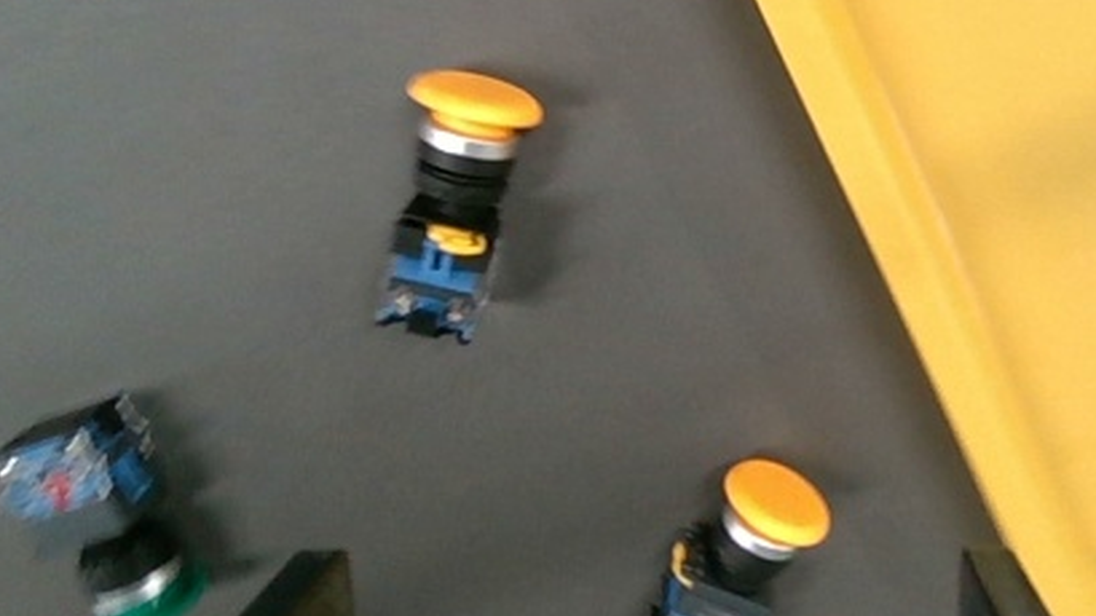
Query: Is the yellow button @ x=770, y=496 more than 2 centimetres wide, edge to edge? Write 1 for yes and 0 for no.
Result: 1
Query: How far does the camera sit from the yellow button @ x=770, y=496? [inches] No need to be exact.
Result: Roughly 14 inches
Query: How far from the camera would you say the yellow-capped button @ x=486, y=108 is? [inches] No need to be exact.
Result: Roughly 12 inches
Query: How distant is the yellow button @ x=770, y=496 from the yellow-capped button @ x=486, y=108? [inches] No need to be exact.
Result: Roughly 6 inches
